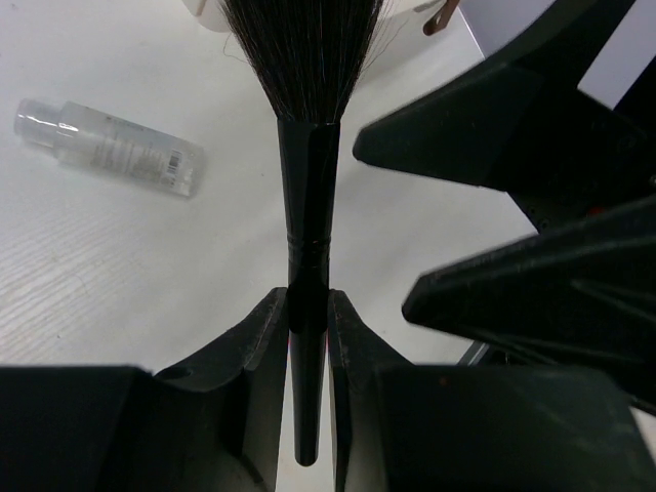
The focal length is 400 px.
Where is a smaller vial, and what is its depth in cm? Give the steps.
Location: (85, 137)
Edge pixels: (100, 169), (117, 118)
Size in the image = √((117 - 100)² + (169 - 118)²) = 54 px
Physical size ≈ 3.7 cm
Distance = focal length × physical size / size in the image = 400 × 3.7 / 54 = 27.4 cm
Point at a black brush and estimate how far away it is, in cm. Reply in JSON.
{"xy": [305, 46], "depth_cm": 9.5}
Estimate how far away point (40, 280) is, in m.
0.267
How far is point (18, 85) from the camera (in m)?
0.275
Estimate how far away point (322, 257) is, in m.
0.131
